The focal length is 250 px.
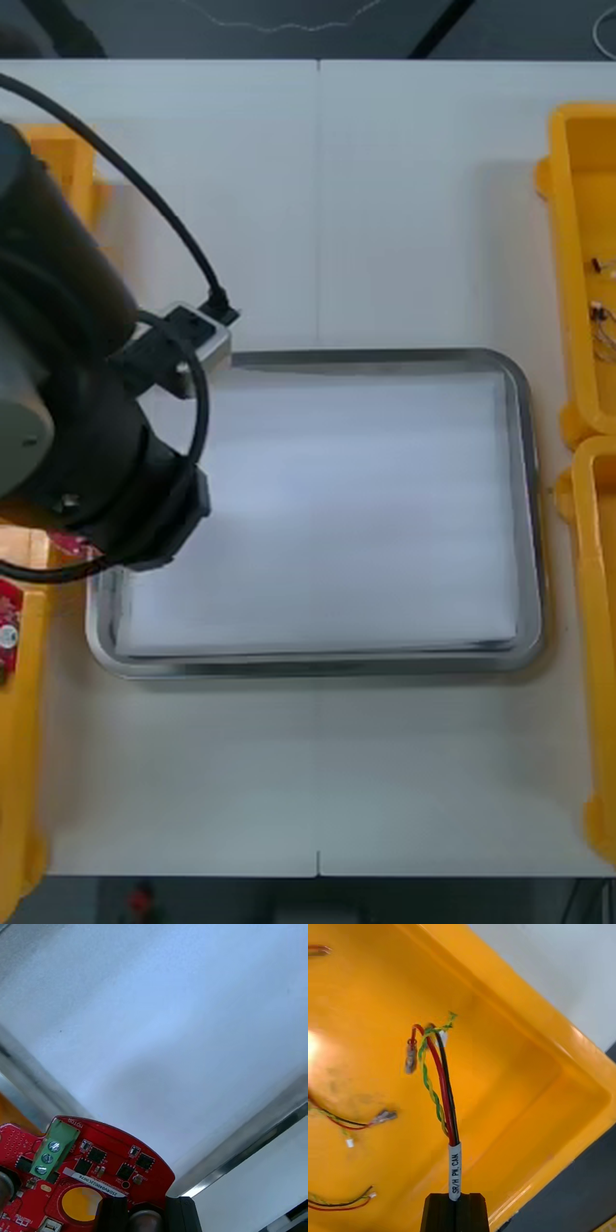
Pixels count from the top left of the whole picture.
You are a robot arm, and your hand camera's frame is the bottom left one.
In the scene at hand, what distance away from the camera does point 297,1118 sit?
22.2 cm

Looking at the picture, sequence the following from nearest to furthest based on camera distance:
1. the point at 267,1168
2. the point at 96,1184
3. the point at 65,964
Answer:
the point at 96,1184, the point at 65,964, the point at 267,1168

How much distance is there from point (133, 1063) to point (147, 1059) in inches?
0.48

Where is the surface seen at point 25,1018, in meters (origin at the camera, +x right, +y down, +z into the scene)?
(-0.098, -0.045, 0.189)

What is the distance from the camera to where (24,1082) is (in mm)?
192

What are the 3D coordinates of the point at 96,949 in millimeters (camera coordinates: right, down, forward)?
(-42, -94, 186)

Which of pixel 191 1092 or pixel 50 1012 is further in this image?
pixel 191 1092

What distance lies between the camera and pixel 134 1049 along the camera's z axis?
20.9 cm

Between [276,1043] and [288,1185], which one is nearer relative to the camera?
[276,1043]

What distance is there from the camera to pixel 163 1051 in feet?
0.70

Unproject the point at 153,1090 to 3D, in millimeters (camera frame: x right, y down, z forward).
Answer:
(0, 11, 220)

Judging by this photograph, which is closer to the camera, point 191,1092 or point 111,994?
point 111,994

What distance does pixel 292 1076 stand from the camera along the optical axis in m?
0.24

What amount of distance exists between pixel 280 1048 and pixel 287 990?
0.05 metres

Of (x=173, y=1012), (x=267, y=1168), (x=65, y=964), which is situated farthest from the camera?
(x=267, y=1168)

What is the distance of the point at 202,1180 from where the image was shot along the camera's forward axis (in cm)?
22.2

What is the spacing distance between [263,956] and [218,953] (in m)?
0.04

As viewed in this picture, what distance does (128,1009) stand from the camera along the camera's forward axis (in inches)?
7.89

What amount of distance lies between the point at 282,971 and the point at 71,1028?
0.584 feet

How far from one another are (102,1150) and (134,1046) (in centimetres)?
12.3

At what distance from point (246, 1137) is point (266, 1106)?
0.123 feet

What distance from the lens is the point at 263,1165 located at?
269mm

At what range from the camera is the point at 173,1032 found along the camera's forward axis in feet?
0.69
